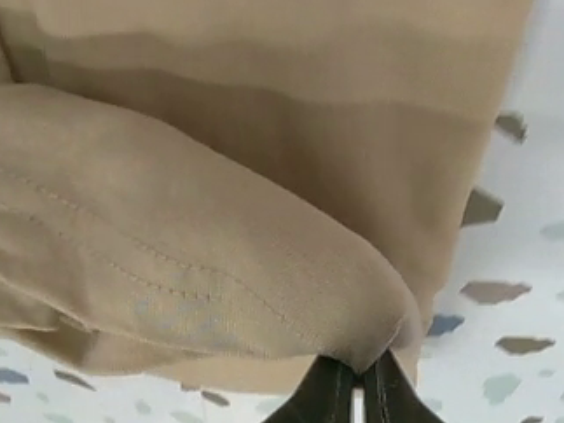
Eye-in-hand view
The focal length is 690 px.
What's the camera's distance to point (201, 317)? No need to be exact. 14 cm
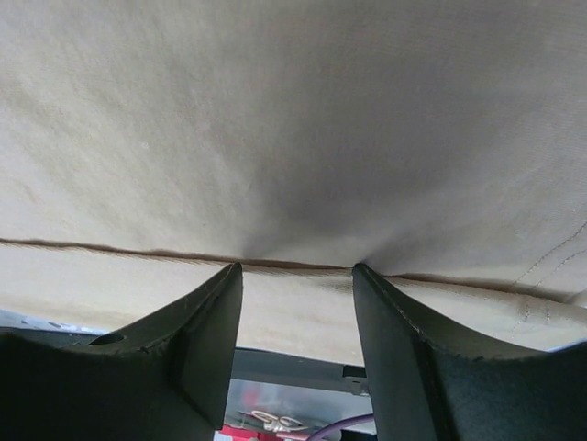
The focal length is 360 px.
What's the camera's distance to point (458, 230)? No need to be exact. 11 cm
